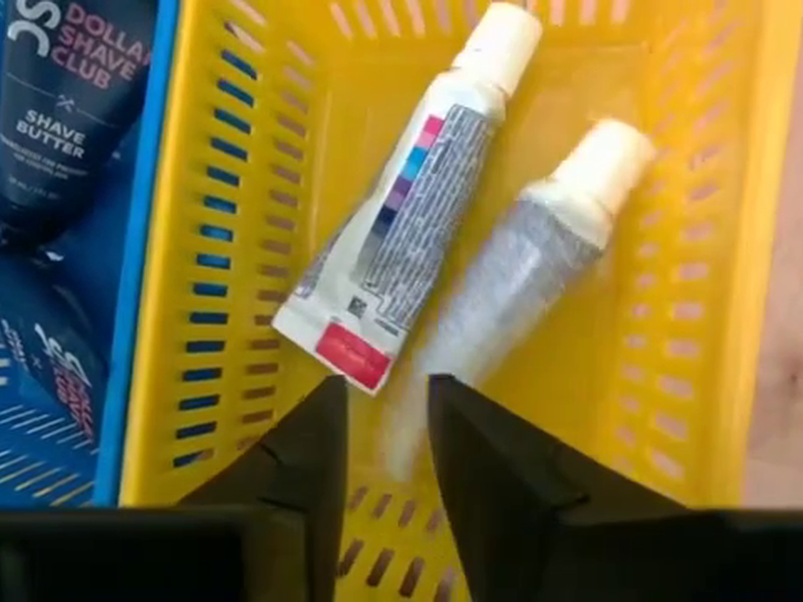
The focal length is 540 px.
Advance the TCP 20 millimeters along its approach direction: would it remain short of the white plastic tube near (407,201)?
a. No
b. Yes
b
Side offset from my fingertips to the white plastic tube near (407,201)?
Right by 7 millimeters
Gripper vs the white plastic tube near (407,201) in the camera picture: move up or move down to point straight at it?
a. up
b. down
a
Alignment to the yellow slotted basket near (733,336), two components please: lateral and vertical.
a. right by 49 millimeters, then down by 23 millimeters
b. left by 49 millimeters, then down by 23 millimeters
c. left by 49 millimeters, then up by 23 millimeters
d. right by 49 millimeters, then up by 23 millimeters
d
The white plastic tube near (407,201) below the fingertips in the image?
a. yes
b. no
b
